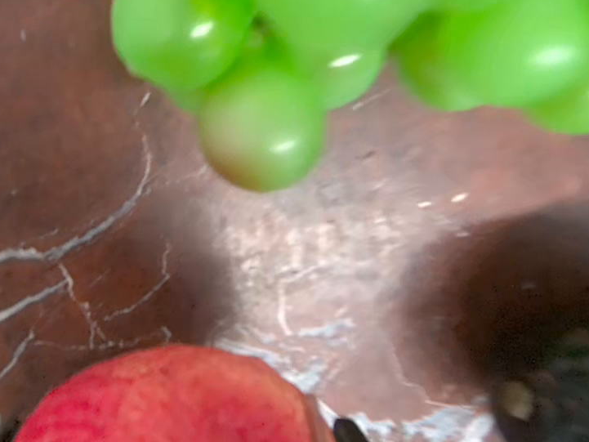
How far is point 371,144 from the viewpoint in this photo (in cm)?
12.6

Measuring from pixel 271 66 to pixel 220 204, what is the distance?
48 millimetres

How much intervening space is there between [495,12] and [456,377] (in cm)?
10.0

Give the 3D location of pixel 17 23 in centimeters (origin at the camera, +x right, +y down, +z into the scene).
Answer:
(-5.1, -3.4, 9.0)

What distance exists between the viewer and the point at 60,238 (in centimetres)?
10.4

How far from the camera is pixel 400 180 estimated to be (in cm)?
13.1

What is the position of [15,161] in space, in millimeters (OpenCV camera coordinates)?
(-54, -10, 97)

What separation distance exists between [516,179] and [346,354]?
0.183 feet

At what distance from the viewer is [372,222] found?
131mm

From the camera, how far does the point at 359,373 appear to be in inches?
5.55

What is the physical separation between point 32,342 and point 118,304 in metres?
0.019

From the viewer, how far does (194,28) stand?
0.210 ft

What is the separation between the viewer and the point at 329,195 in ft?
0.411

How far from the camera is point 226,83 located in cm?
7.2

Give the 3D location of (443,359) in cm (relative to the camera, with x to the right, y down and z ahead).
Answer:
(3.4, 3.0, 15.0)

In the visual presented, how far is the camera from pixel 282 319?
0.129 m

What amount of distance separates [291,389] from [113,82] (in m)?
0.060

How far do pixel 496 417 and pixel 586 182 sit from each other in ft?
0.189
